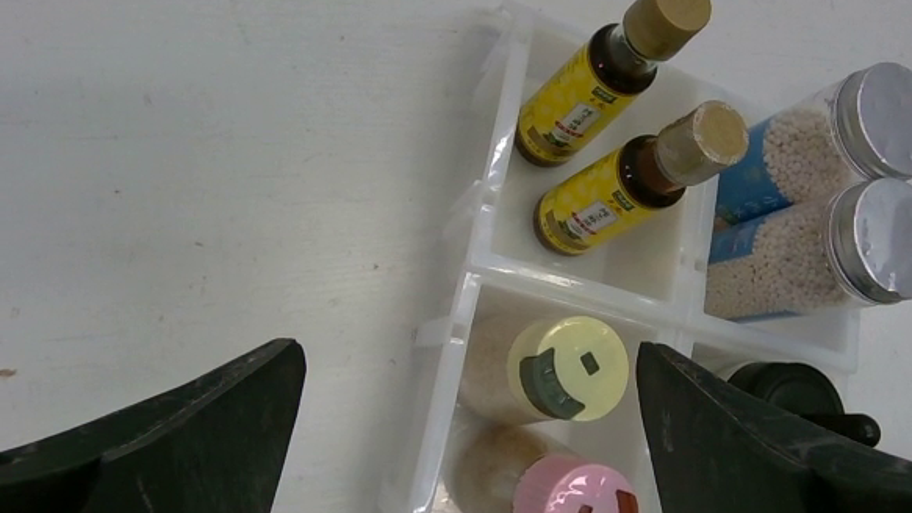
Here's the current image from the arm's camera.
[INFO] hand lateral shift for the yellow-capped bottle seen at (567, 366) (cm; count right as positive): +3.9
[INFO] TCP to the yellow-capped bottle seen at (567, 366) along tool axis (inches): 2.4
